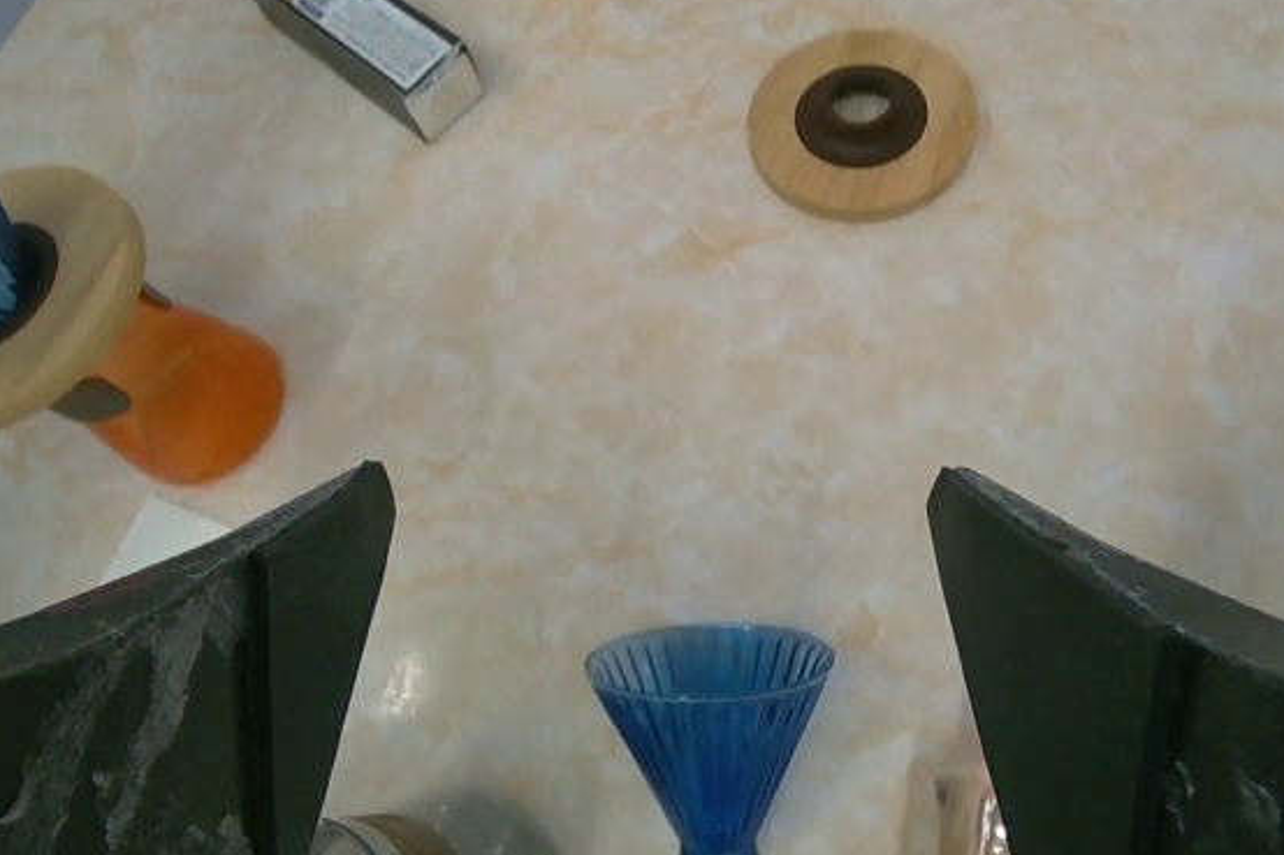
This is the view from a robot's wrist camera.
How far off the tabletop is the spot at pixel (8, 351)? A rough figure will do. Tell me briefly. Its height is 142 millimetres.
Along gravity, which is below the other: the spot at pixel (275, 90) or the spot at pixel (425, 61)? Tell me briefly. It's the spot at pixel (275, 90).
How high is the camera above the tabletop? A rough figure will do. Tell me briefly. The camera is at 405 millimetres.
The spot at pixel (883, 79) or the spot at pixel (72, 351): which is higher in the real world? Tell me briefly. The spot at pixel (72, 351) is higher.
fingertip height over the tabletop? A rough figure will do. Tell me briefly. The drop is 264 millimetres.
